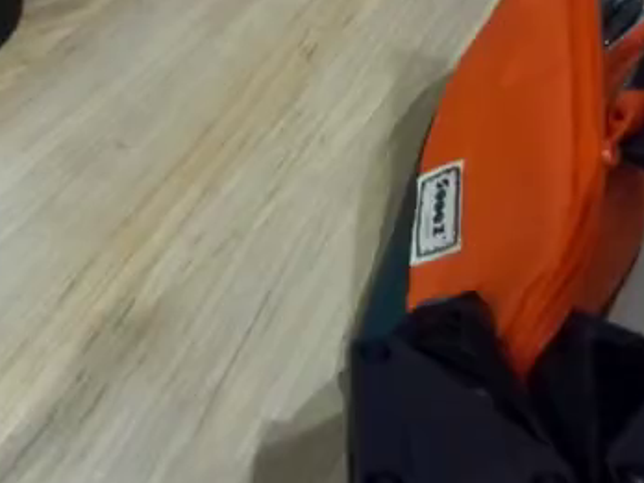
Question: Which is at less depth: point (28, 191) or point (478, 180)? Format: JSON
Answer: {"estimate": "point (478, 180)"}

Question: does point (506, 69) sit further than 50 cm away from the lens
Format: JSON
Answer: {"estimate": false}

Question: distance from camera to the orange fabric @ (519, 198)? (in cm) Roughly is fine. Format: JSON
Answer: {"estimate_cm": 20}

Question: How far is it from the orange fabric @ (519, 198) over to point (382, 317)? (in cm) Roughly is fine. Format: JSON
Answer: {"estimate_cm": 7}

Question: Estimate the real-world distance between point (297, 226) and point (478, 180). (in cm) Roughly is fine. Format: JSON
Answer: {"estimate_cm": 8}

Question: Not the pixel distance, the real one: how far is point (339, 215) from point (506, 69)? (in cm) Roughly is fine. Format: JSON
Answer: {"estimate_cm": 9}

